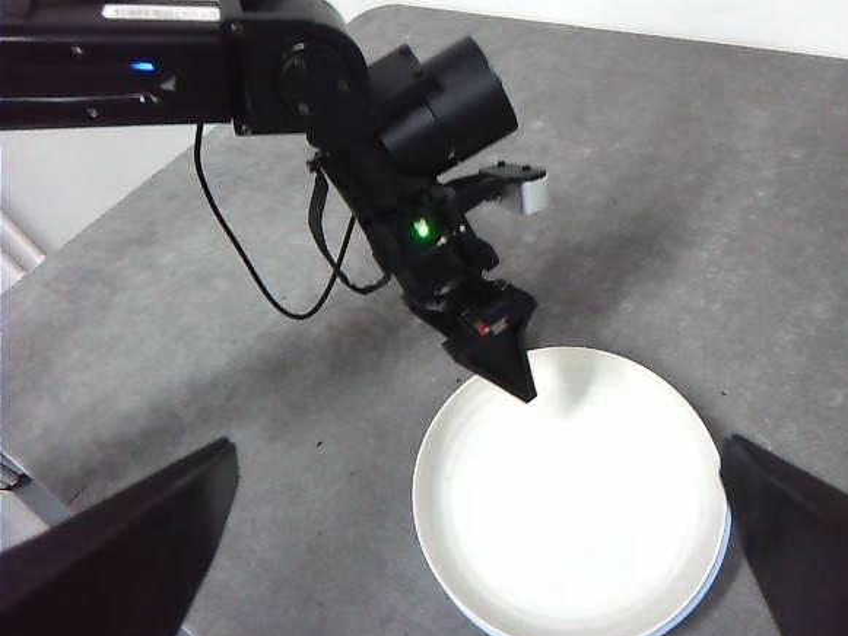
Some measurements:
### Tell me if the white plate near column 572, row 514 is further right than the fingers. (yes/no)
Yes.

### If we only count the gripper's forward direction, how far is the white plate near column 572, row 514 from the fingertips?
256 mm from the fingertips.

